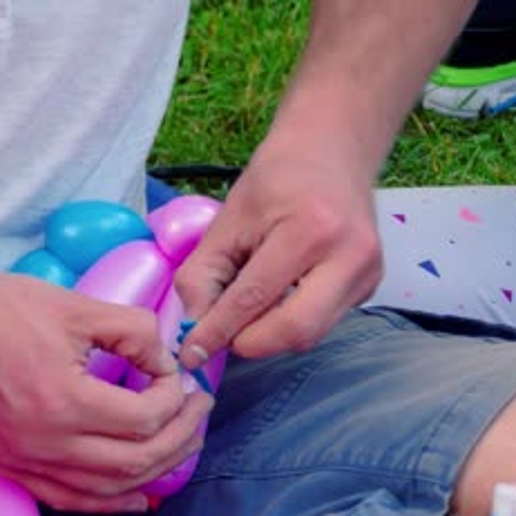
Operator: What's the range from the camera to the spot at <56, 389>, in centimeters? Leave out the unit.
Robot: 88.1
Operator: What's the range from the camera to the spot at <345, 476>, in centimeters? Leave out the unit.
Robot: 90.1
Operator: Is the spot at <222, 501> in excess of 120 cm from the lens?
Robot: No.
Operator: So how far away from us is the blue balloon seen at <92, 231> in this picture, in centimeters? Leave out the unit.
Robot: 96.6
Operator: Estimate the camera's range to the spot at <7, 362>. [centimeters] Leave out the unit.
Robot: 88.7
